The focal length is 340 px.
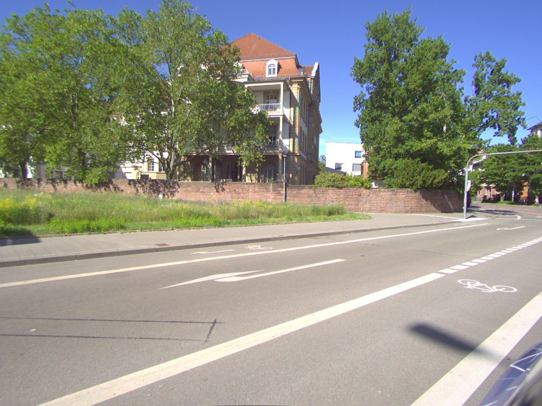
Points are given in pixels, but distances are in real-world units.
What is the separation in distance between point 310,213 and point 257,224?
614 centimetres

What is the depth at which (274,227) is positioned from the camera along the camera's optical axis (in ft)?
49.1

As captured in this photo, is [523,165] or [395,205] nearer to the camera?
[395,205]

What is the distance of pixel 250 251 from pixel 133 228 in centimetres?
481

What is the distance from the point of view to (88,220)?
10.8m

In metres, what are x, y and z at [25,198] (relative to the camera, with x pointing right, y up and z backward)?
(-9.05, 0.15, -11.86)

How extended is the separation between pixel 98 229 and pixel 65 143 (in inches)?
1183

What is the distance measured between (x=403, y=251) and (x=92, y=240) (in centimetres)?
909

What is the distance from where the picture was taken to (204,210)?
15707 millimetres

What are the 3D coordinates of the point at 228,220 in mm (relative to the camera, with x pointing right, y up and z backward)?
(-1918, -746, -14886)

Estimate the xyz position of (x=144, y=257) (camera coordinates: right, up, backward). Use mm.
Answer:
(-3121, -1299, -8159)

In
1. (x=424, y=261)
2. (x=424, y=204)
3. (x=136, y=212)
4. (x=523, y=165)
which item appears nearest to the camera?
(x=424, y=261)

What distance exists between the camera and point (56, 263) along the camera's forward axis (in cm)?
716

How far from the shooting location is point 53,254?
7.54m

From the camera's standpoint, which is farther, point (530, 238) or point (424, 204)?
point (424, 204)

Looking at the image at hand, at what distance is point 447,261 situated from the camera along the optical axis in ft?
27.9

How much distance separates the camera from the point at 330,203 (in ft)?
81.2

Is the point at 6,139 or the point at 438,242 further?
the point at 6,139

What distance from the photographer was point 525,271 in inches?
299

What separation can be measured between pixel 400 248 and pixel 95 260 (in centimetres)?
861

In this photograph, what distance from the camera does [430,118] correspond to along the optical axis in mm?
32207

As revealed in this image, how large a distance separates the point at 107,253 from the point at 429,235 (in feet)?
41.1

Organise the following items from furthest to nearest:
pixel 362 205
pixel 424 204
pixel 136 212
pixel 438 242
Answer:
pixel 424 204
pixel 362 205
pixel 136 212
pixel 438 242
